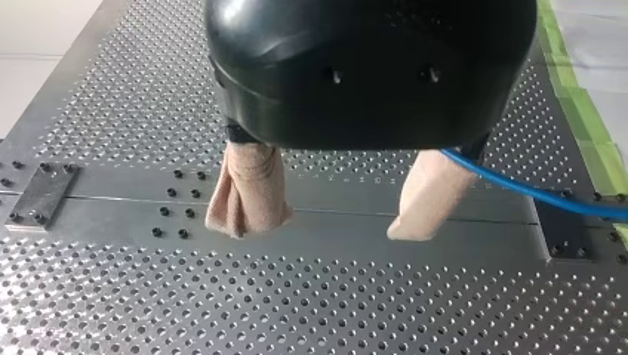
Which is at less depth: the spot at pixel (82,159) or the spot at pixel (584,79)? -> The spot at pixel (82,159)
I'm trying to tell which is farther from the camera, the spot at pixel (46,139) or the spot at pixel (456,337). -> The spot at pixel (46,139)
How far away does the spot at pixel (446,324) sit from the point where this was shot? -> About 17.9 inches
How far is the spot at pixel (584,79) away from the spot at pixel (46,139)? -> About 31.6 inches
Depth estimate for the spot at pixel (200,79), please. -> About 27.7 inches
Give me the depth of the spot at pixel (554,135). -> About 24.8 inches
